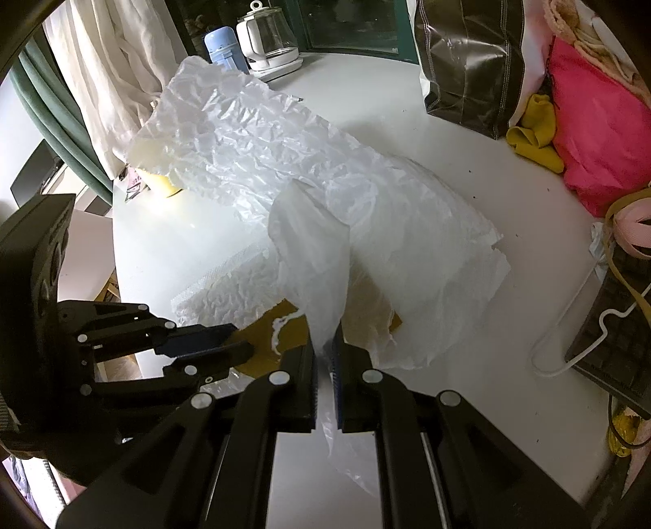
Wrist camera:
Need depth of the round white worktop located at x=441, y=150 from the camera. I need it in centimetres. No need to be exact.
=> That's 27 centimetres.
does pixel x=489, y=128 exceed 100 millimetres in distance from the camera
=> Yes.
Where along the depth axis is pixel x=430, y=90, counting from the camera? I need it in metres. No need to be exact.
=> 0.30 metres, roughly.
